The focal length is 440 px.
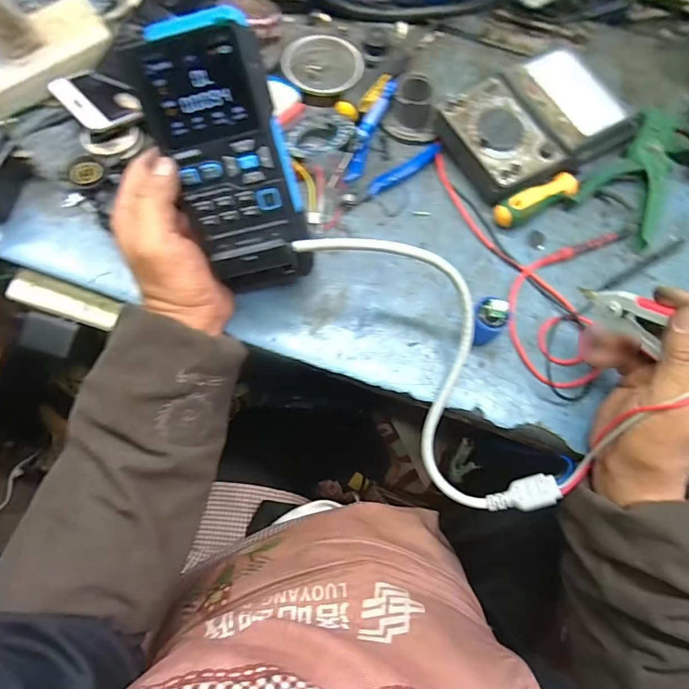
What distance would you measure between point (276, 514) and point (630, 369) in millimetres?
397

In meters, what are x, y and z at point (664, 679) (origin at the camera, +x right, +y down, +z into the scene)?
(0.214, 0.225, 0.289)

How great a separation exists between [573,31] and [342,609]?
647 mm

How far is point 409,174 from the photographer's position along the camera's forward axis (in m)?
0.439

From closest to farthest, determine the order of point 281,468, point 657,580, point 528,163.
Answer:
point 657,580, point 528,163, point 281,468

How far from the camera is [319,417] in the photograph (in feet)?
3.492

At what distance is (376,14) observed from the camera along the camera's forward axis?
20.21 inches

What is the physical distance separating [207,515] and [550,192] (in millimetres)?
534

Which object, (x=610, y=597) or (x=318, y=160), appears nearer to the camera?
(x=610, y=597)

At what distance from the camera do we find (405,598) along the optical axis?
0.309 m

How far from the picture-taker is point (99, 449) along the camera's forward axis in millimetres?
294

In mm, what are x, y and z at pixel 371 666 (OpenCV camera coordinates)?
(15, 179, 242)

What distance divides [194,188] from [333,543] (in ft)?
1.004

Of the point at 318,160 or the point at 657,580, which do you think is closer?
the point at 657,580

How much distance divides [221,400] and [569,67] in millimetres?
472

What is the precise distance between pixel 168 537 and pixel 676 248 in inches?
20.29

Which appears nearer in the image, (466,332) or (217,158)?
(217,158)

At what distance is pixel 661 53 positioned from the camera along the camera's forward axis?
0.514 m

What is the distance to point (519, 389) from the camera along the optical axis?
0.376 m

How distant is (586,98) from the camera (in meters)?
0.443

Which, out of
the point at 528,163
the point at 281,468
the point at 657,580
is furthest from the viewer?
the point at 281,468

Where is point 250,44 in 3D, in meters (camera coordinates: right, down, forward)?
(-0.059, -0.189, 0.284)

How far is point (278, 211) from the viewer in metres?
0.341
